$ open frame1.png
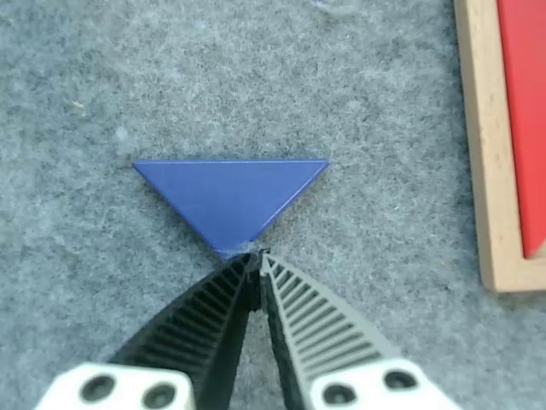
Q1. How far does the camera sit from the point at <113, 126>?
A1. That's 0.130 m.

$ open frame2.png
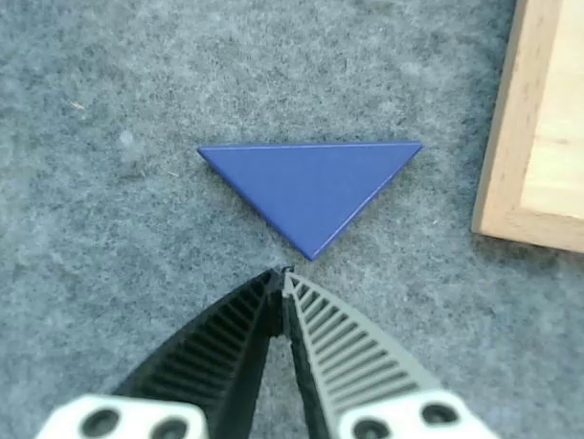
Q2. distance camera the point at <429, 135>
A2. Maybe 0.125 m.

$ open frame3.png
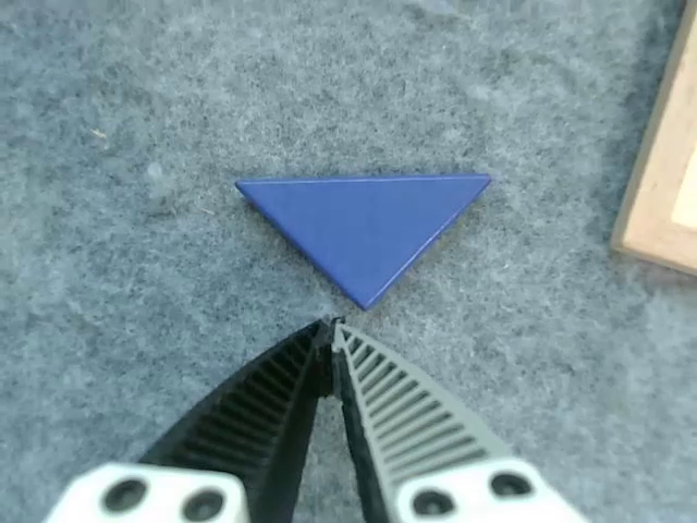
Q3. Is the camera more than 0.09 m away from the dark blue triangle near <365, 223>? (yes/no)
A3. Yes.

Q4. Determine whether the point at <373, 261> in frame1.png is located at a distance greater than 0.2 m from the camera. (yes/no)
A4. No.

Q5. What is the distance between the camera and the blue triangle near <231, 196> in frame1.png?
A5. I'd estimate 0.121 m.

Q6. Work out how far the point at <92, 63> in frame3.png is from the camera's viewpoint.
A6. Estimated at 0.132 m.

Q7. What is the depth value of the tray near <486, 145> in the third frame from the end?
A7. Somewhere near 0.116 m.

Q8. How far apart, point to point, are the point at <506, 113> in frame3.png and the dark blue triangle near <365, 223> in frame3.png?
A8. approx 0.048 m

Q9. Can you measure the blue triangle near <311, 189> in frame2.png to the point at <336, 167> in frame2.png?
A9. Approximately 0.009 m.

